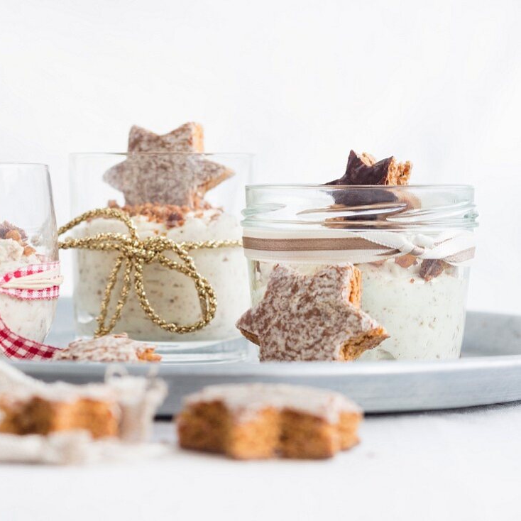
Prompt: The mason jar at <380, 248>: how wide? Roughly is fine.
Response: 9 cm

Prompt: Need the white mousse dessert at <402, 307>'s length. Roughly is fine.
Response: 8 cm

Prompt: Tell me the distance between the camera and the white mousse dessert at <402, 307>. Roughly is fine.
Response: 58 cm

